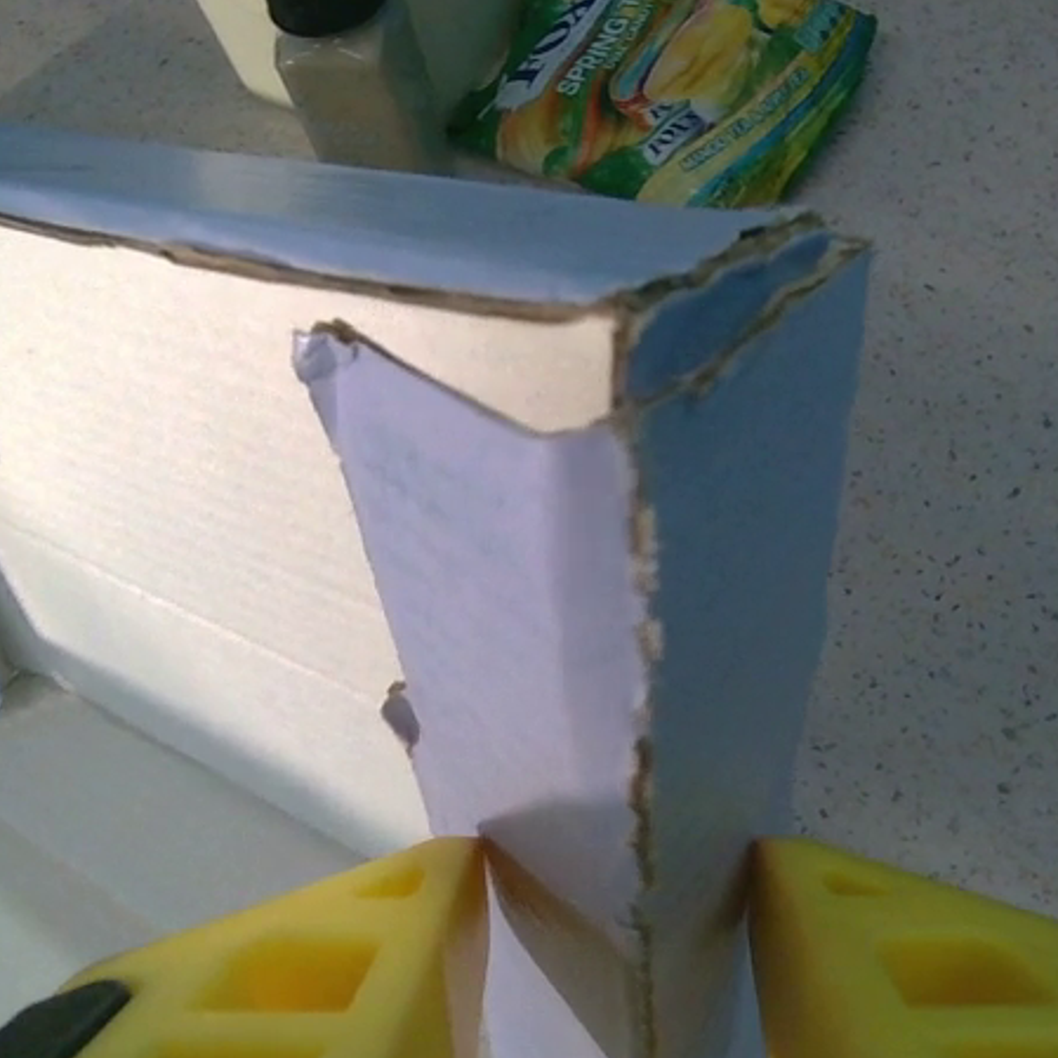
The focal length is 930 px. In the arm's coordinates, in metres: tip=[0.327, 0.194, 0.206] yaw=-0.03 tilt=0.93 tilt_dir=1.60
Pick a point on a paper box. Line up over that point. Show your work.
Paper box: pixel (583, 401)
Going straight down, the gripper lands at: (618, 884)
Gap right in the picture ≈ 0.001 m
Gap up in the picture ≈ 0.023 m
Picture right, in the arm's axes = (cos(yaw), sin(yaw)) = (cos(-0.03), sin(-0.03)) = (1.000, -0.030)
Picture up, in the arm's axes = (-sin(yaw), cos(yaw)) = (0.030, 1.000)
Move = gap right · picture right + gap up · picture up = 0.001 · (1.000, -0.030) + 0.023 · (0.030, 1.000) = (0.002, 0.023) m
New position = tip + move = (0.327, 0.194) + (0.002, 0.023) = (0.329, 0.217) m
Distance to move = √(0.002² + 0.023²) = 0.023 m
Lined up to begin with (within 0.02 m)? 0.023 ≥ 0.02, so no
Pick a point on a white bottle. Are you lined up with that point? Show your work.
White bottle: pixel (352, 67)
Going straight down, the gripper lands at: (618, 884)
Gap right in the picture ≈ -0.101 m
Gap up in the picture ≈ 0.284 m
Picture right, in the arm's axes = (cos(yaw), sin(yaw)) = (cos(-0.03), sin(-0.03)) = (1.000, -0.030)
Picture up, in the arm's axes = (-sin(yaw), cos(yaw)) = (0.030, 1.000)
Move = gap right · picture right + gap up · picture up = -0.101 · (1.000, -0.030) + 0.284 · (0.030, 1.000) = (-0.092, 0.287) m
New position = tip + move = (0.327, 0.194) + (-0.092, 0.287) = (0.235, 0.481) m
Distance to move = √((-0.092)² + 0.287²) = 0.301 m
Lined up (within 0.02 m)? 0.301 ≥ 0.02, so no
